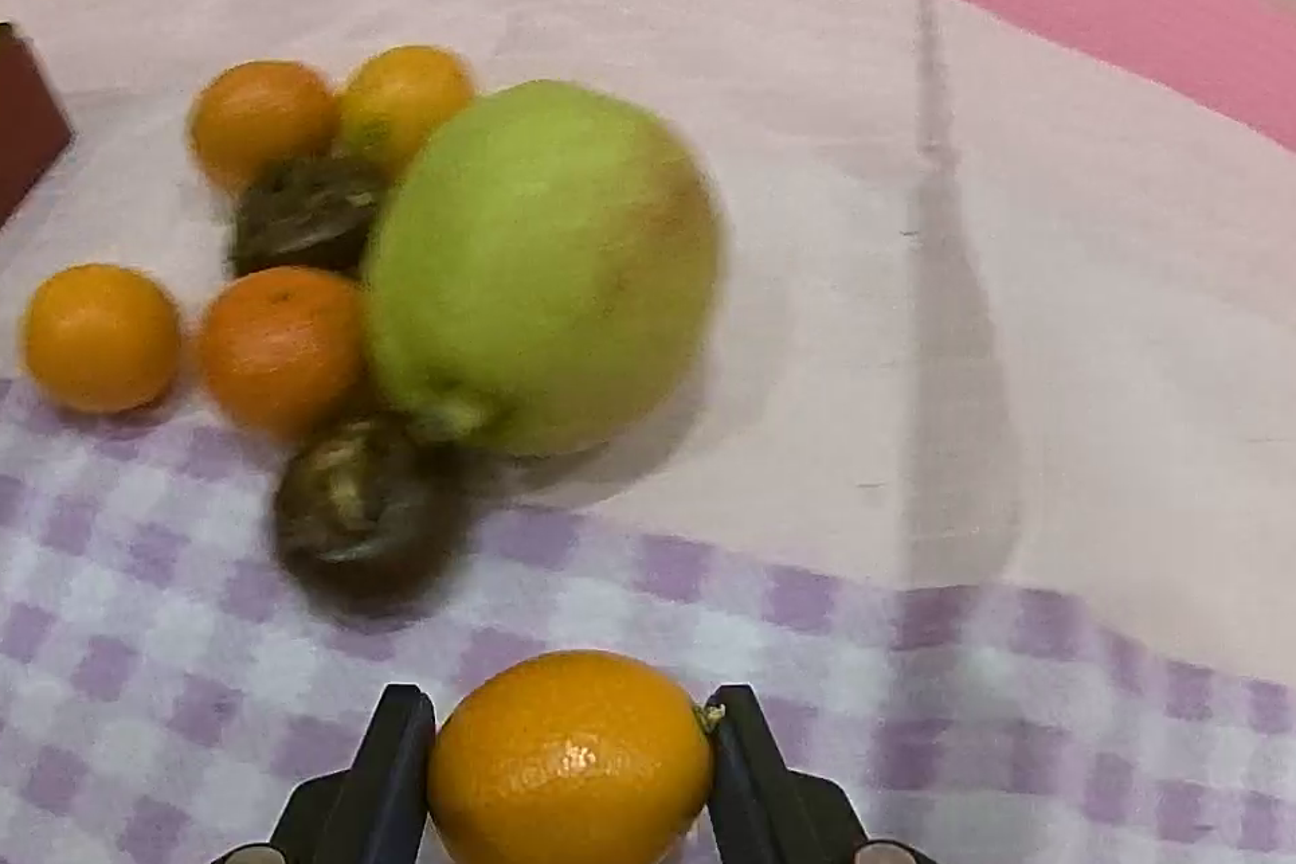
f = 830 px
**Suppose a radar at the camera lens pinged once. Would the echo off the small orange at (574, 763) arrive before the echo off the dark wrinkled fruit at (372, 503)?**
yes

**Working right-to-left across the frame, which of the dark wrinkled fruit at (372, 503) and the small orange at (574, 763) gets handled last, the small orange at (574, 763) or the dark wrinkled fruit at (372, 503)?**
the dark wrinkled fruit

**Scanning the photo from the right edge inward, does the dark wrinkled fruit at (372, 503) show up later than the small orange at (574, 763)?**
yes

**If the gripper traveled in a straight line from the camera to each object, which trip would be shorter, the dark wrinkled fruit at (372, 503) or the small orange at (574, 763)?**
the small orange

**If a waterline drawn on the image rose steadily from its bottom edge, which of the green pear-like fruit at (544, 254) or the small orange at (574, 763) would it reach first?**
the small orange

